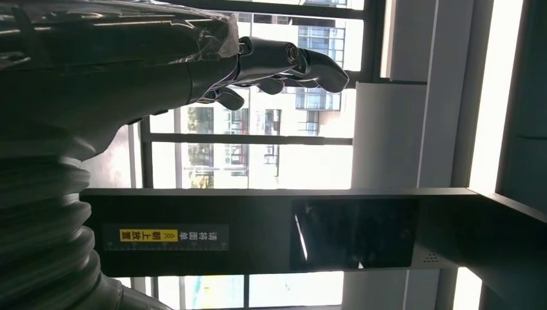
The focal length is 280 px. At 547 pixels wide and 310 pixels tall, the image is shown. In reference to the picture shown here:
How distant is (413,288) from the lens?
2.127 m

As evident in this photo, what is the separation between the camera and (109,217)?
39.4 cm

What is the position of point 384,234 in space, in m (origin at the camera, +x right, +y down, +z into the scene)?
(0.170, 0.119, 0.432)

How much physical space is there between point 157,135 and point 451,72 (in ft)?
6.845

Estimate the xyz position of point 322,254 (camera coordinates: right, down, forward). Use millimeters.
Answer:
(74, 149, 430)

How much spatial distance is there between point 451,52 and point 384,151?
77.6 centimetres

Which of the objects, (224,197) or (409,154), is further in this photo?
(409,154)

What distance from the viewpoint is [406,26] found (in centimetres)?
187.1

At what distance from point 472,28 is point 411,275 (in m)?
1.791

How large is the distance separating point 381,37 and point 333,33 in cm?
33.9

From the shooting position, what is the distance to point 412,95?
1.957 m

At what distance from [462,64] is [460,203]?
1838mm

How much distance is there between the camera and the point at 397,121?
1.975 m

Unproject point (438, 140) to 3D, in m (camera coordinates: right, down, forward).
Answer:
(1.135, -0.122, 1.918)

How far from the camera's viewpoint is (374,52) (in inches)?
78.06

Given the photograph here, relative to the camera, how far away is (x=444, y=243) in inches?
17.45

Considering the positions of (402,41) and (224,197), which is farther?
(402,41)

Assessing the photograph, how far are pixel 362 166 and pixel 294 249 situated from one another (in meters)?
1.706

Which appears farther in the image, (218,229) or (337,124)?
(337,124)

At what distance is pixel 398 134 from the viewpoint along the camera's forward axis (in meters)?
1.985

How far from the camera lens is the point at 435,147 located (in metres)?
1.924
